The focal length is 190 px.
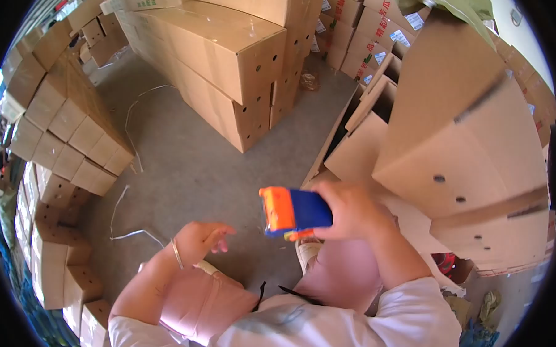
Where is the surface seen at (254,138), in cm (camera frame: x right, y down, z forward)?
(-10.1, -15.4, 82.2)

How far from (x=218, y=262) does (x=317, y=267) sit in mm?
458

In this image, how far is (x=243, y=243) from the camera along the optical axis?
0.71 m

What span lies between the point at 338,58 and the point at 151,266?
1.30m

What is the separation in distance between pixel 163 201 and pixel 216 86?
54.6 centimetres

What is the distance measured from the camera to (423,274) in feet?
0.77

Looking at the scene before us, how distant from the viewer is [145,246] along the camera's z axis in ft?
2.16

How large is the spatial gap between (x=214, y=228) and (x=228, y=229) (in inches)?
1.11

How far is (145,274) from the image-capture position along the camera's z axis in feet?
0.75

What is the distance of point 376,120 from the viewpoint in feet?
1.11

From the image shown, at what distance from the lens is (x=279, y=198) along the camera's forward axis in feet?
0.81

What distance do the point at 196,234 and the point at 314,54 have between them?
119.9 centimetres

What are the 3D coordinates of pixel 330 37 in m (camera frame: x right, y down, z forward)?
(0.319, -0.806, 0.888)

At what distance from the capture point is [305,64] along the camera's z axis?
1.02 meters

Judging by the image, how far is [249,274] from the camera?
666 millimetres

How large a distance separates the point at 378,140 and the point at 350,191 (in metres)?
0.15

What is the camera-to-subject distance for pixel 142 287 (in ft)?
0.72

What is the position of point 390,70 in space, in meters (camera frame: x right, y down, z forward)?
(0.379, -0.337, 0.481)
